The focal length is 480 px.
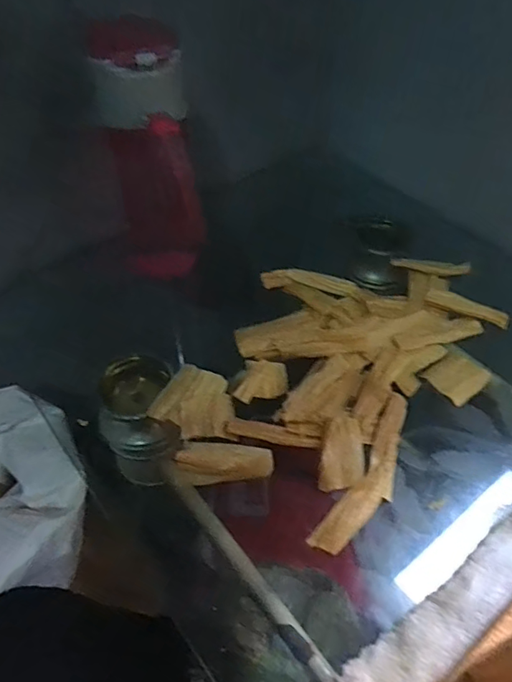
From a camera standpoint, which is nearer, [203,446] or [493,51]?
[203,446]

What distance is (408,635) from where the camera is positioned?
296 mm

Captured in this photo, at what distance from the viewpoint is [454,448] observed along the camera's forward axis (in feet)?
1.269

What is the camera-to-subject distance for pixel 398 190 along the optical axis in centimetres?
59.8

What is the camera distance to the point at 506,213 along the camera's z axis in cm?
53.0

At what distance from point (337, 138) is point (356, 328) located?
11.60 inches

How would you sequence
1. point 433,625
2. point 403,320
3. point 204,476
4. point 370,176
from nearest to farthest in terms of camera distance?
1. point 433,625
2. point 204,476
3. point 403,320
4. point 370,176

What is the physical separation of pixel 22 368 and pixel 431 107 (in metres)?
0.561

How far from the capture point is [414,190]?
585 mm

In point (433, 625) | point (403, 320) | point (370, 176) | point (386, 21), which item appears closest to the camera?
point (433, 625)

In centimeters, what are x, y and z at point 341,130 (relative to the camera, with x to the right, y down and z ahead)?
(10.7, -26.3, 60.1)

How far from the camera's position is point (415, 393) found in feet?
1.348

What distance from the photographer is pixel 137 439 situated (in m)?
0.444

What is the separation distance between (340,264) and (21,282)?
405mm

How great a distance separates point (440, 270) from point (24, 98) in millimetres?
433

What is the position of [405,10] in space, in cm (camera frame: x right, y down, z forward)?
(15.6, -34.6, 50.5)

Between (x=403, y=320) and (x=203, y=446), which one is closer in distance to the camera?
(x=203, y=446)

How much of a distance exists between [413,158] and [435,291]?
19.5 centimetres

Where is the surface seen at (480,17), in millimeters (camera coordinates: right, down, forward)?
(220, -317, 471)

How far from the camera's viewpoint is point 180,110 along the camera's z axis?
393 millimetres

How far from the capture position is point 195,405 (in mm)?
402

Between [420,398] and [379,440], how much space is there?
6.0cm

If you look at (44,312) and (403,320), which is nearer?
(403,320)
